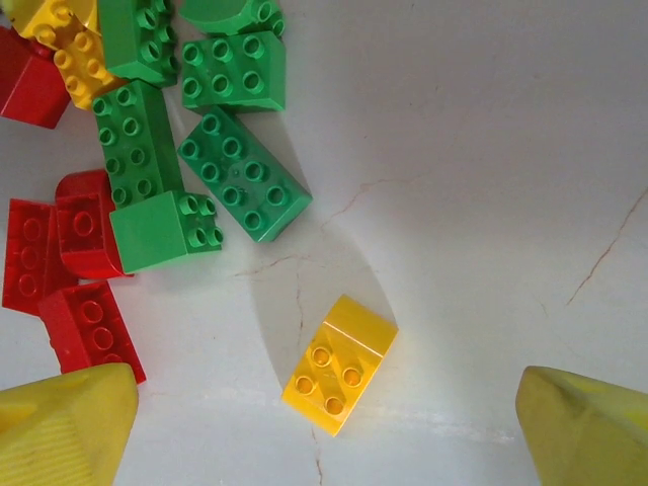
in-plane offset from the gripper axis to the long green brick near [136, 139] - 10 cm to the left and 3 cm up
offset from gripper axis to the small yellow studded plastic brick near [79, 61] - 13 cm to the left and 6 cm up
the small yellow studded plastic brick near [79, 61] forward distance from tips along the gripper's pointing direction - 16 cm
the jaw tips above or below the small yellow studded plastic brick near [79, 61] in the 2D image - below
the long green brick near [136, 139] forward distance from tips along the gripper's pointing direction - 14 cm
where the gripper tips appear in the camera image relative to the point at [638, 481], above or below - above
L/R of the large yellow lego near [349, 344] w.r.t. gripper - right
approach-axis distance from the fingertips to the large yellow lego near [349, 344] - 7 cm
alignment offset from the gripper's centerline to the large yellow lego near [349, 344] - 1 cm to the right and 5 cm down
